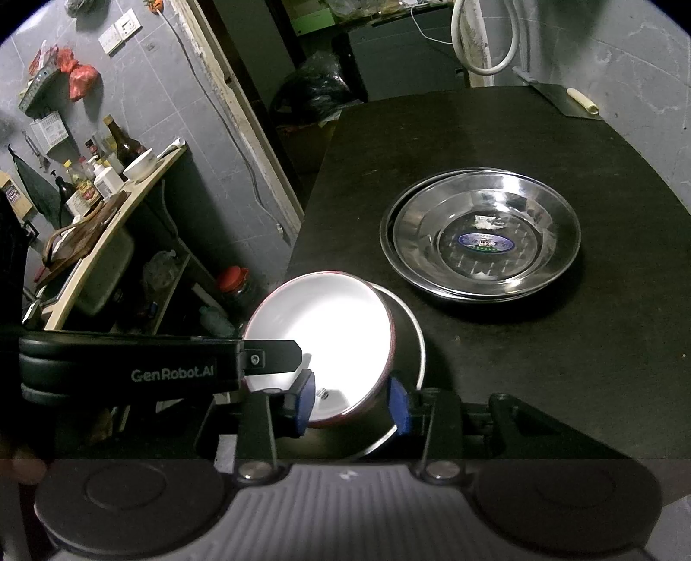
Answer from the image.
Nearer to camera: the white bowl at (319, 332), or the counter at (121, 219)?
The white bowl
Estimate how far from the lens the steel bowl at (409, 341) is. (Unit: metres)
About 0.174 m
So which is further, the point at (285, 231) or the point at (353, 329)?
The point at (285, 231)
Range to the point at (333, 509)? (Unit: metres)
About 0.045 m
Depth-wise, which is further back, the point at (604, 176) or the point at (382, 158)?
The point at (382, 158)
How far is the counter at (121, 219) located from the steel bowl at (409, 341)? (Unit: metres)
About 0.872 m
